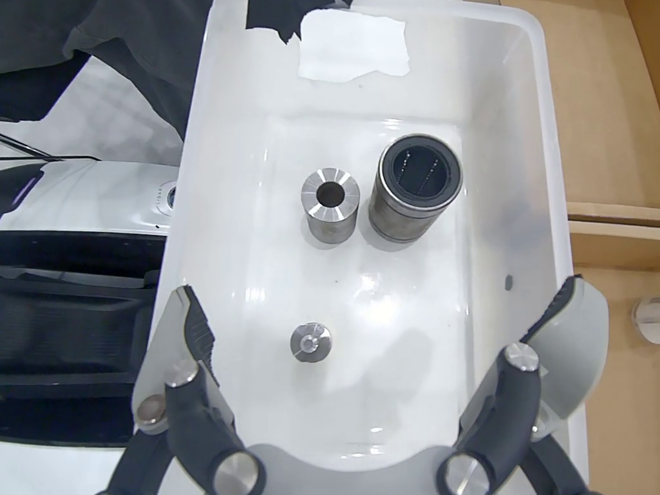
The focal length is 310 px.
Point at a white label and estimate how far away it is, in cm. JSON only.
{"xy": [350, 45], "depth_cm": 20.1}
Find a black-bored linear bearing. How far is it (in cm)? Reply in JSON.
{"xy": [415, 186], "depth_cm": 20.3}
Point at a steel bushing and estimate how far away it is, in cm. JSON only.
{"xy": [331, 202], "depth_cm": 20.3}
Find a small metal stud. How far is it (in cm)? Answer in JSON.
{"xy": [312, 340], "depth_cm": 20.5}
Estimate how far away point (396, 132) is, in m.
0.268
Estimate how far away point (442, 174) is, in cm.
19.2
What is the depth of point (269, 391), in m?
0.222
